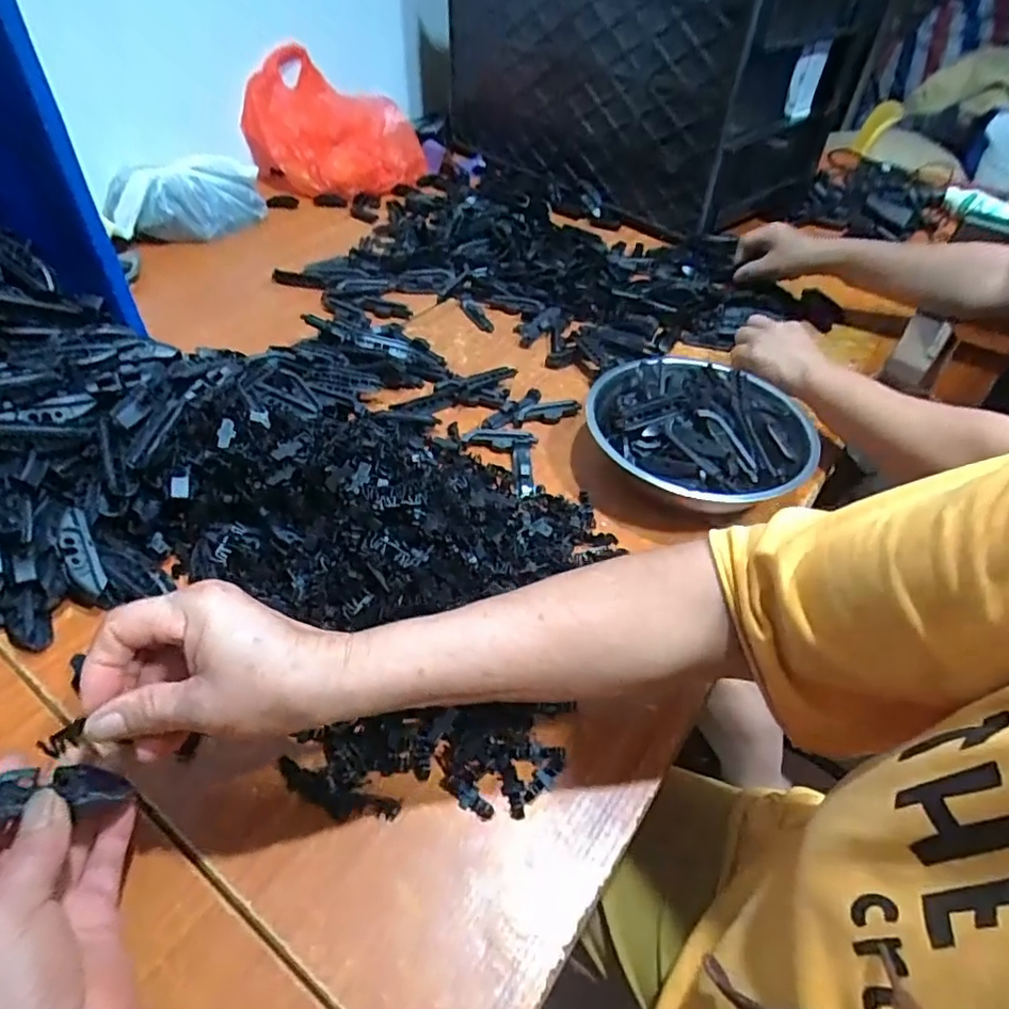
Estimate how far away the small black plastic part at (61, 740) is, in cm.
29.9
